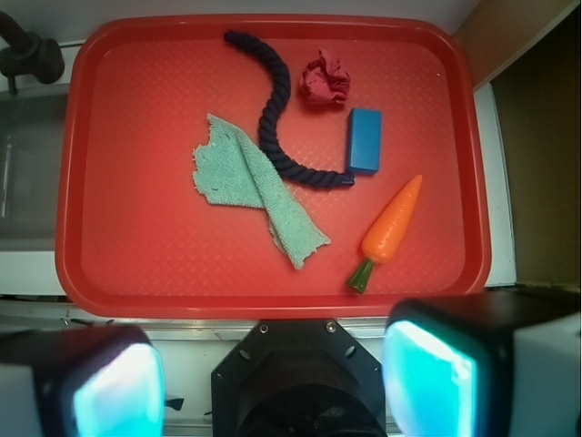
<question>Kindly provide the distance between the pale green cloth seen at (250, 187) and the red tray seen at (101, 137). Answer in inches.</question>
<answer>Straight line: 6.7 inches.</answer>
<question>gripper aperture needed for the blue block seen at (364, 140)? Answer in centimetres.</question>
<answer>I'd put it at 3.3 centimetres.</answer>
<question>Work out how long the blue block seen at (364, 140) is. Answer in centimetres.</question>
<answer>It measures roughly 6.8 centimetres.</answer>
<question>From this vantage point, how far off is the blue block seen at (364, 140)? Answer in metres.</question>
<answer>Depth: 0.304 metres.</answer>
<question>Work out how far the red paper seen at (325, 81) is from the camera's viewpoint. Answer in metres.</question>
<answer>The camera is 0.302 metres from the red paper seen at (325, 81).</answer>
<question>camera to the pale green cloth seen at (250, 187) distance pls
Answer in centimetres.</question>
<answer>Close to 30.4 centimetres.</answer>
